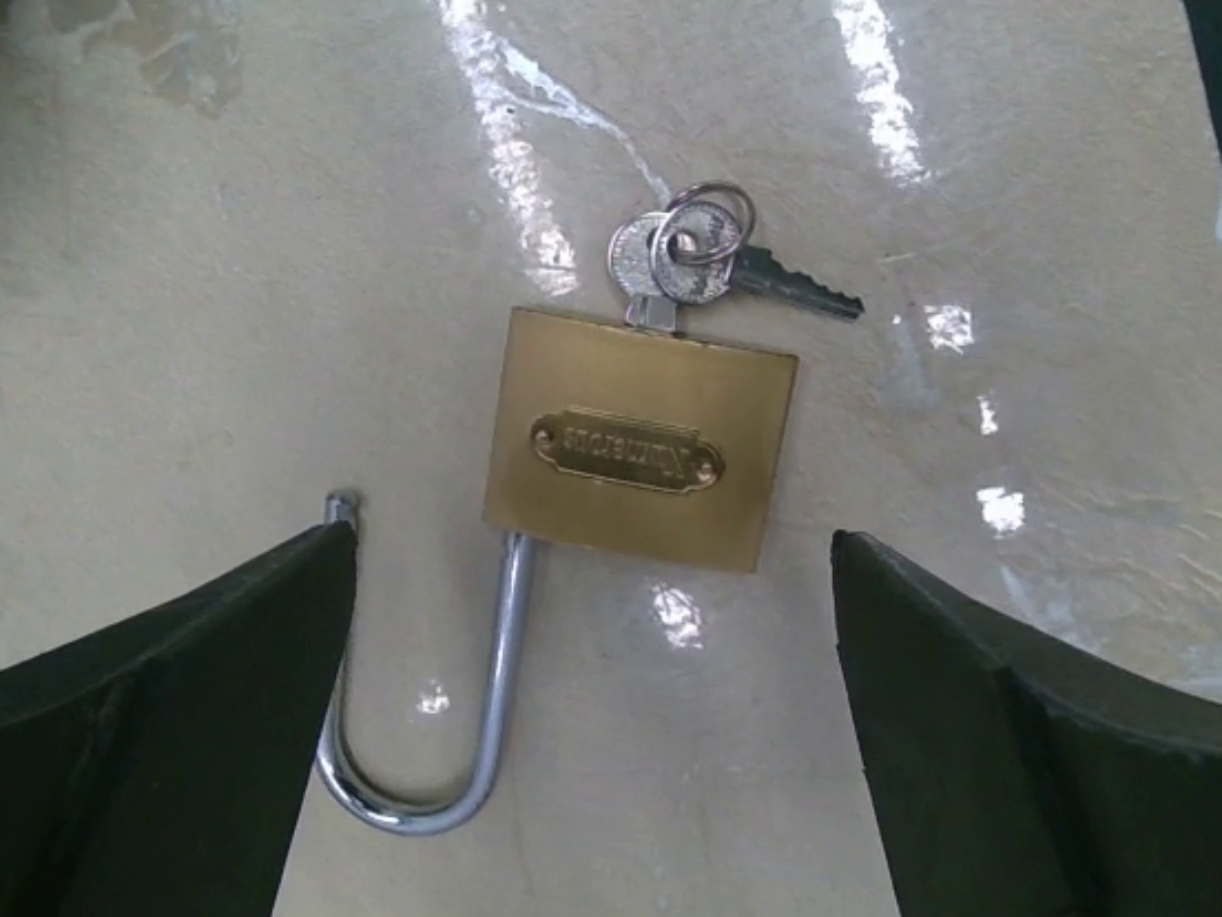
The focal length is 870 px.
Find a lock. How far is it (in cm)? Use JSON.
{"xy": [638, 437], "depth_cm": 17.1}
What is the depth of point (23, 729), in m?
0.063
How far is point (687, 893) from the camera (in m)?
0.203
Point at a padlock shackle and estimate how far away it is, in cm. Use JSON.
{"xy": [364, 800], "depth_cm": 20.4}
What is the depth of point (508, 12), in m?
0.169
